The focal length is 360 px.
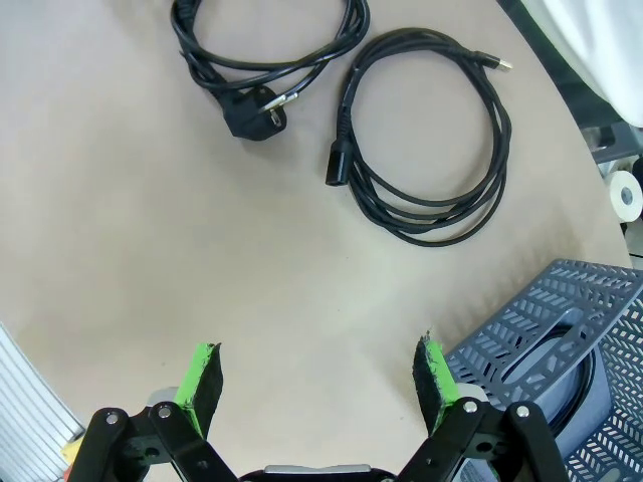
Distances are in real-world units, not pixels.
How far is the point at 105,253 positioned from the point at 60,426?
1.382ft

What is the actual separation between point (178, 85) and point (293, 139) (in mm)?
106

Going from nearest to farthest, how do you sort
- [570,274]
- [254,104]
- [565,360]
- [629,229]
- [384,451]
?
[565,360] < [254,104] < [570,274] < [384,451] < [629,229]

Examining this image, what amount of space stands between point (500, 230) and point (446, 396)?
0.795ft

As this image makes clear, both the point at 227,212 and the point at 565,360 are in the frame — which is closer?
the point at 565,360

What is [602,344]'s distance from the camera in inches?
12.49

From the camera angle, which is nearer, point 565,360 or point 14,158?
point 565,360

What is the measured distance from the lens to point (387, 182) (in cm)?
28.3

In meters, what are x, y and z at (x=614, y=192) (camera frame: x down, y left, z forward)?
(-0.235, -1.194, 1.116)

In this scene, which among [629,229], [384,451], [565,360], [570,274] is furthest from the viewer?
[629,229]

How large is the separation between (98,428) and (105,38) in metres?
0.32

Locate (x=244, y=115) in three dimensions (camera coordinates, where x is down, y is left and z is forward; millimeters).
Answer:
(-94, 53, 239)

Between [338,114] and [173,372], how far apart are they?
25.7 centimetres

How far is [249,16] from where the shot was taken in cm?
25.3

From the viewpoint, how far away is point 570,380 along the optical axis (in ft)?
1.08

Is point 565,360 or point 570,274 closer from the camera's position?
point 565,360

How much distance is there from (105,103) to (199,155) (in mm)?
101

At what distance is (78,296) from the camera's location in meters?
0.28

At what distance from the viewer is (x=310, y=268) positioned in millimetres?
289

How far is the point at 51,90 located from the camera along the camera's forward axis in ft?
0.80

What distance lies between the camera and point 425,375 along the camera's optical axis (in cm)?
11.9

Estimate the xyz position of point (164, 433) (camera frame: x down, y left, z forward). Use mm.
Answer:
(48, 41, 81)

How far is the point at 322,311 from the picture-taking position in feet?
0.97
